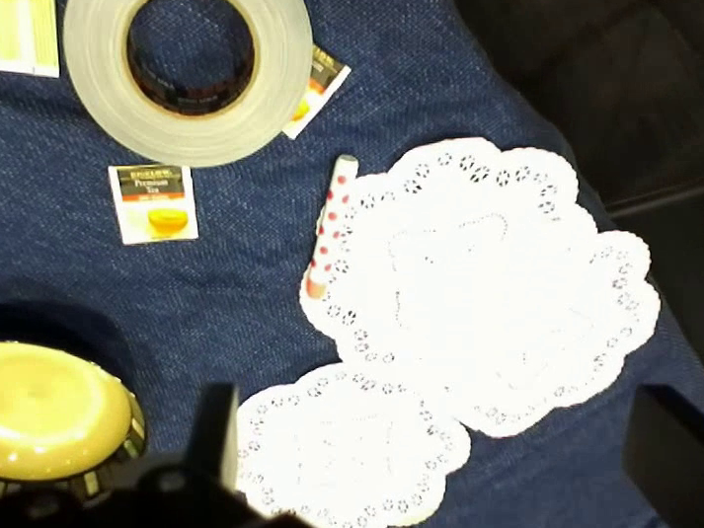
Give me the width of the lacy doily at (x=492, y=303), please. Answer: The physical width of the lacy doily at (x=492, y=303) comes out to 24 cm.
